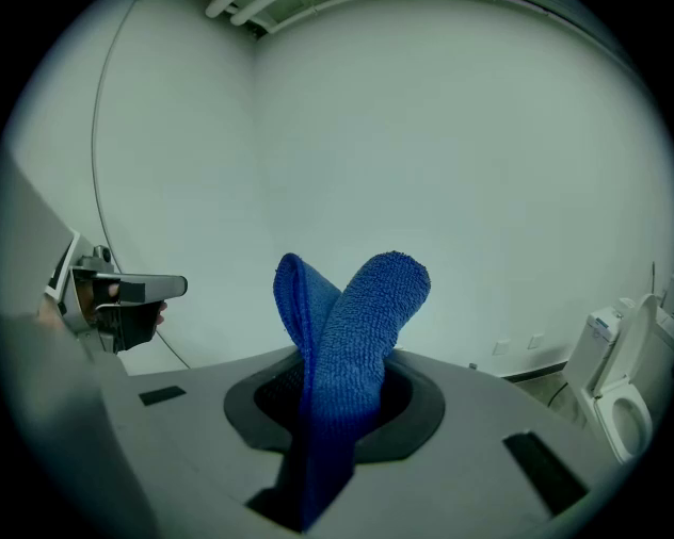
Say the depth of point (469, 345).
about 72.3 centimeters
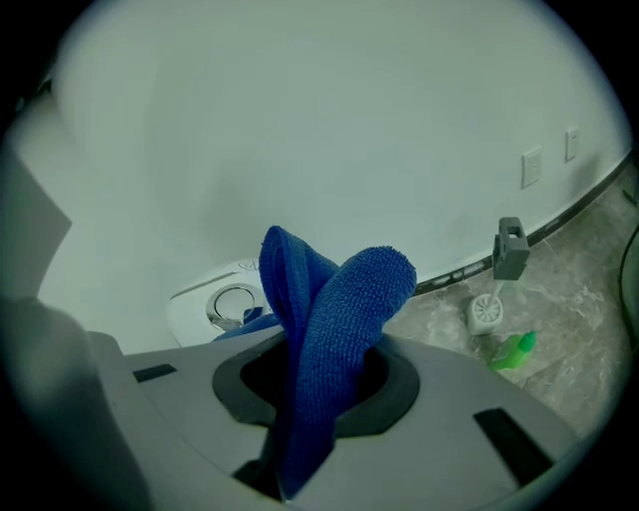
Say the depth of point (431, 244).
about 36.9 centimeters
